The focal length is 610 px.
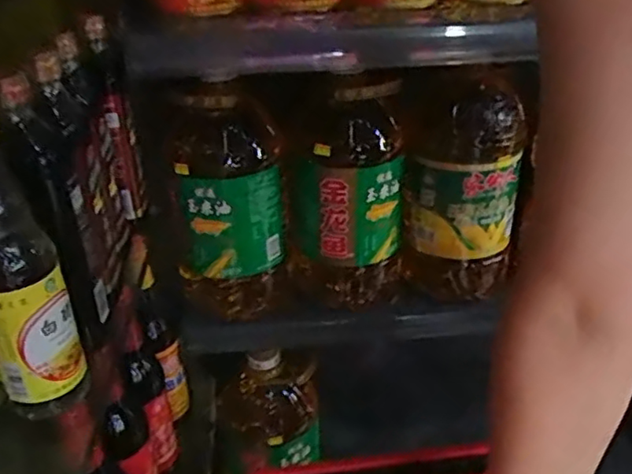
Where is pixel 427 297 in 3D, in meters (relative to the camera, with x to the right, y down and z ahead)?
(0.168, 0.090, 0.922)

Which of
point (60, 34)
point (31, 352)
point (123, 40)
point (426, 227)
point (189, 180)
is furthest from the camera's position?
point (426, 227)

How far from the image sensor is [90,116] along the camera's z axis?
0.586m

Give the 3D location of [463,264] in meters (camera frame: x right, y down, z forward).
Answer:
(0.205, 0.038, 0.855)

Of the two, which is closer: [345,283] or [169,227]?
[169,227]

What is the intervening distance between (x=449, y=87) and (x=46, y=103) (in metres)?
0.500

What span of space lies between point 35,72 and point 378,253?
0.499 metres

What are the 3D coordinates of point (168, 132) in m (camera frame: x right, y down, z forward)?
(-0.177, -0.125, 0.737)

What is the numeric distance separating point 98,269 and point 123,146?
171 millimetres

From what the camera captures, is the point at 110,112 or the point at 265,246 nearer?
the point at 110,112

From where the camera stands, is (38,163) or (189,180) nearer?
(38,163)

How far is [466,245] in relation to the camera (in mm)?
834

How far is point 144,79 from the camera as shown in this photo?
0.649 metres

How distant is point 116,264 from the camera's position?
24.01 inches

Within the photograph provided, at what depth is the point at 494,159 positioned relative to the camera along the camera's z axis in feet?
2.541

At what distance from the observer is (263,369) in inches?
35.76

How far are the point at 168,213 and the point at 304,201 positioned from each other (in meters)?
0.177

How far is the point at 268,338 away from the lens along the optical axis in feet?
2.861

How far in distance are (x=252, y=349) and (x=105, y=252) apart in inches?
14.11

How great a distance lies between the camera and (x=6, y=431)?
476 millimetres

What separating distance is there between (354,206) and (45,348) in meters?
0.431

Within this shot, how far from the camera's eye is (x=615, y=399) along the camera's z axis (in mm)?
384

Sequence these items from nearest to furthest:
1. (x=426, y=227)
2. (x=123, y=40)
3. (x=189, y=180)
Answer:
(x=123, y=40), (x=189, y=180), (x=426, y=227)
